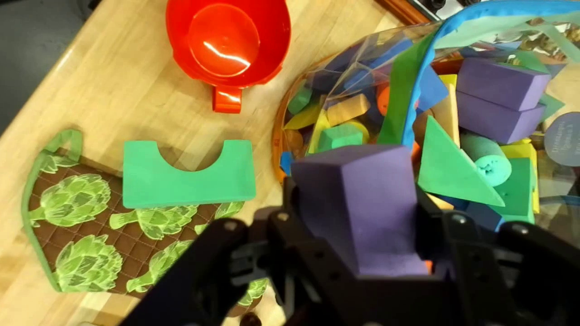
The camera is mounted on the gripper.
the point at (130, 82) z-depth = 415 mm
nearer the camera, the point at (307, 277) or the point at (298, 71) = the point at (307, 277)
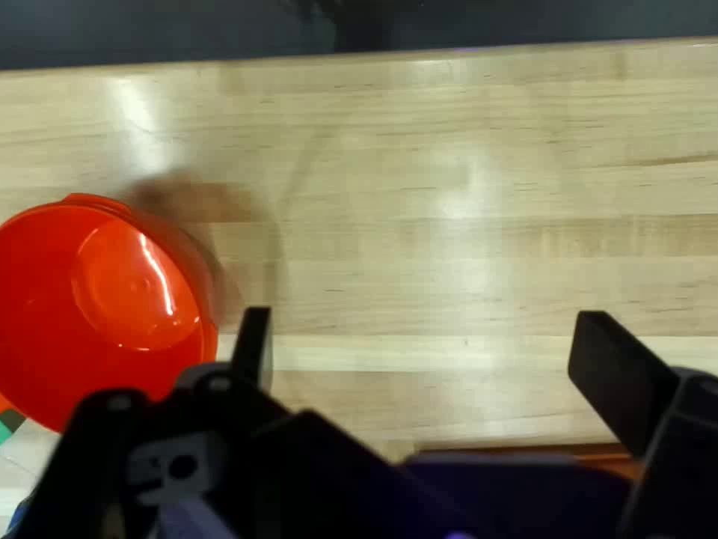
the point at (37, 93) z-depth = 325 mm
